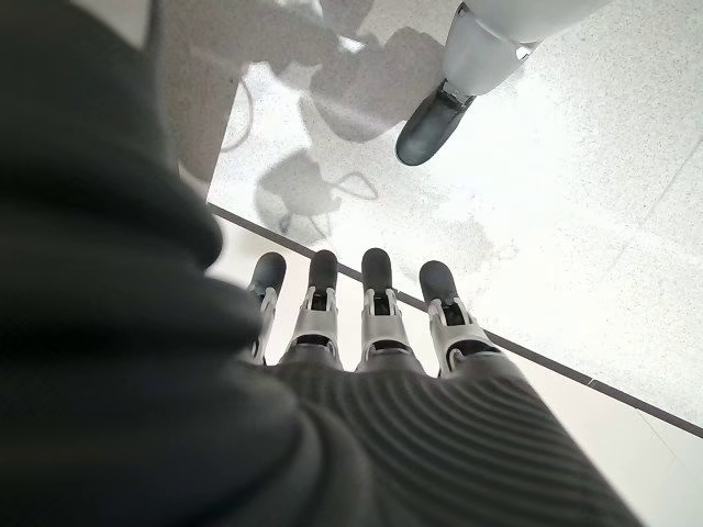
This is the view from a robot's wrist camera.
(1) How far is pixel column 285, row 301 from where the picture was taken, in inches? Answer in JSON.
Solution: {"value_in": 17.5}
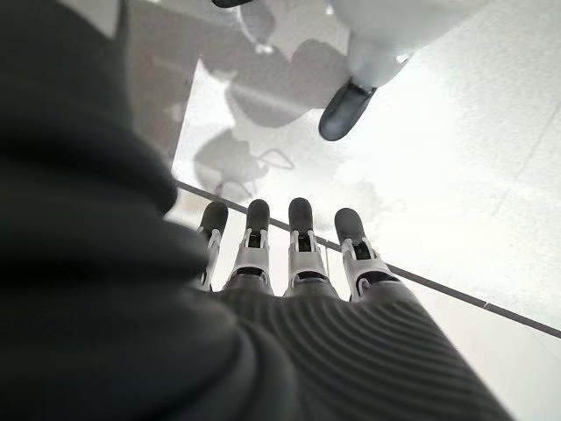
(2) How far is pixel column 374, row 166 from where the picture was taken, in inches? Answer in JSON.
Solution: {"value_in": 21.5}
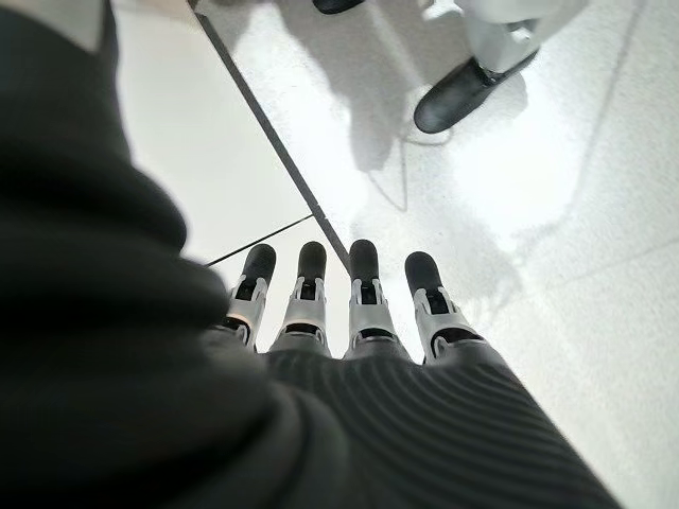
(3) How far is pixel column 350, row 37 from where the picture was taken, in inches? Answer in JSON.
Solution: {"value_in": 20.4}
